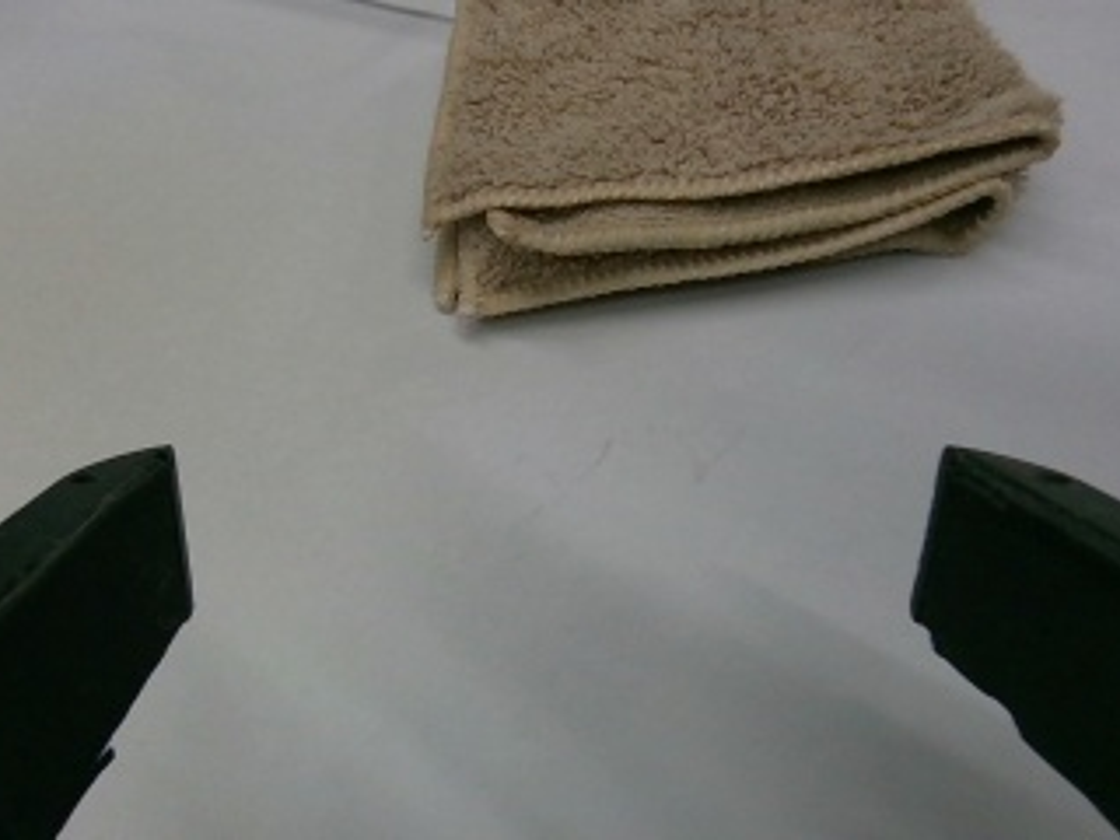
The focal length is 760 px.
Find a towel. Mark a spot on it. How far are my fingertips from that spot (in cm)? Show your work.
Where the fingertips would meet: pixel (538, 463), depth ~ 11.2 cm
Towel: pixel (719, 141), depth ~ 16.7 cm
Ahead = object depth - fingertip depth = 16.7 - 11.2 = 5.5 cm
Right of the fingertips ~ 4.4 cm
Down from the fingertips ~ -6.8 cm
Total distance = sqrt(ahead**2 + right**2 + down**2) = sqrt(5.5**2 + 4.4**2 + (-6.8)**2) = 9.8 cm
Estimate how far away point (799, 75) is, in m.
0.175
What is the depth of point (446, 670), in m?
0.131
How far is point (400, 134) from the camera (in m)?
0.228
